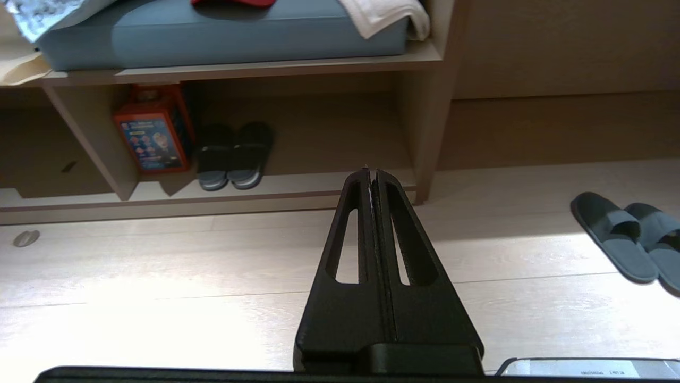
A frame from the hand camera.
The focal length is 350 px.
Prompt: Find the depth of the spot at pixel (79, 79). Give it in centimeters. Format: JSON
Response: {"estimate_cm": 67.6}

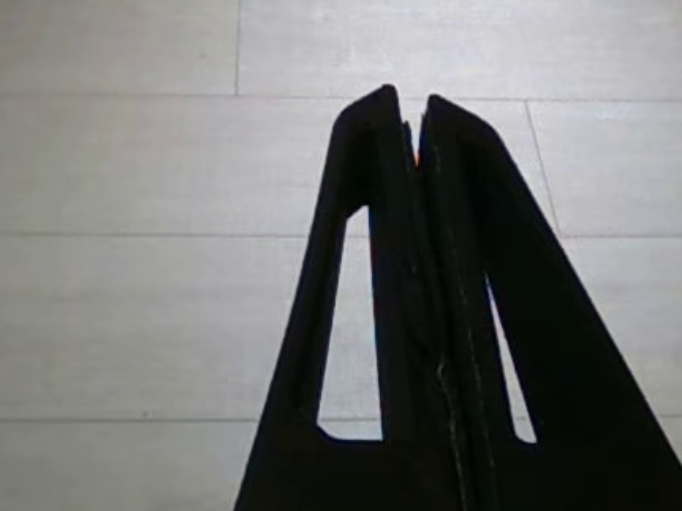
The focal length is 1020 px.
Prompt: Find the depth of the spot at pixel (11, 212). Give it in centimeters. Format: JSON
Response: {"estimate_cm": 95.7}

